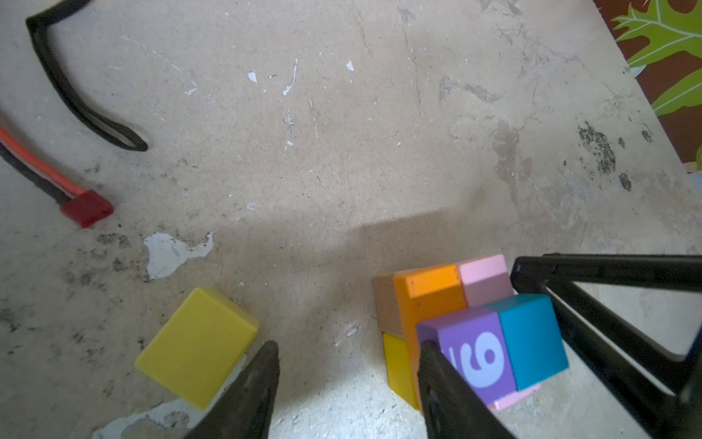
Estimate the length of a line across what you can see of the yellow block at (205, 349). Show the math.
Actual span ≈ 2.9 cm
Edges: (167, 322), (232, 368)
Span in the image = √((232 - 167)² + (368 - 322)²) = 80 px
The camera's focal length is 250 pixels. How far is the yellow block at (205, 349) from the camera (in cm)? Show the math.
Distance = focal length · actual span / span in the image = 250 · 2.9 / 80 = 9.1 cm
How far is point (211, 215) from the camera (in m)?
0.13
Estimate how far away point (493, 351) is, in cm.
9.5
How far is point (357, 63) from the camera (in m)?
0.19
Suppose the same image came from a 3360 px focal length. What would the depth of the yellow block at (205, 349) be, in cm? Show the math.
Distance = focal length · actual span / span in the image = 3360 · 2.9 / 80 = 121.8 cm
